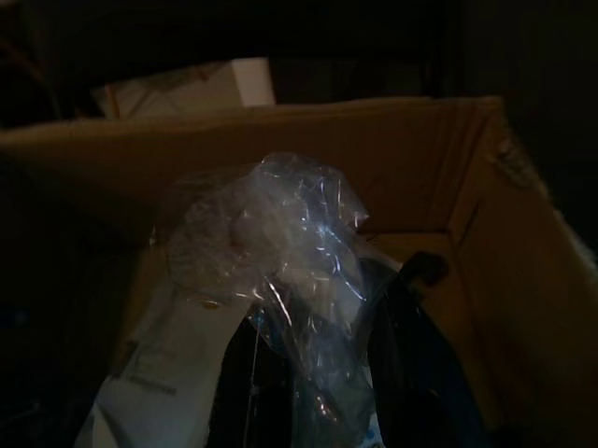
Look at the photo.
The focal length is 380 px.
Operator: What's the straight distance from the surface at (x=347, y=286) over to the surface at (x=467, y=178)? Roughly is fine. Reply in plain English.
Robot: Straight line: 0.27 m.
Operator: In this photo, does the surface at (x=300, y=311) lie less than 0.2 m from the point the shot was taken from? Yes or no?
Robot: yes
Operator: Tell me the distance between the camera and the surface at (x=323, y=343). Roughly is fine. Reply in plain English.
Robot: The depth is 0.08 m.
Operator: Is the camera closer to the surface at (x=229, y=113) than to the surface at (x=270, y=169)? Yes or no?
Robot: no
